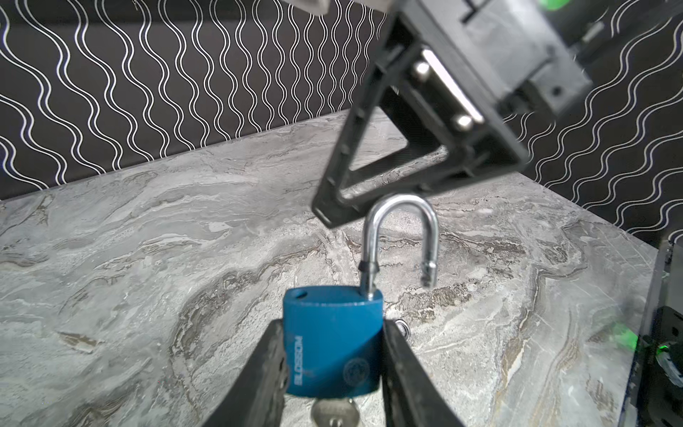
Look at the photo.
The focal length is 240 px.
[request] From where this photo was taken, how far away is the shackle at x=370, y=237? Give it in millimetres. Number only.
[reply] 90
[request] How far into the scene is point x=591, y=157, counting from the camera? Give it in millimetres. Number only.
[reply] 509
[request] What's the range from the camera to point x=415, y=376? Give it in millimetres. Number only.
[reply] 65
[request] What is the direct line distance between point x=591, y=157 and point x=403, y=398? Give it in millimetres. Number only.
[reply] 704
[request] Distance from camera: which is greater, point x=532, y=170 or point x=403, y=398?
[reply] point x=532, y=170
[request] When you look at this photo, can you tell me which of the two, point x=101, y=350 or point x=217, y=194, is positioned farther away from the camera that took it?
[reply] point x=217, y=194
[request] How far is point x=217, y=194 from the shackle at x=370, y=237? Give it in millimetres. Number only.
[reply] 416
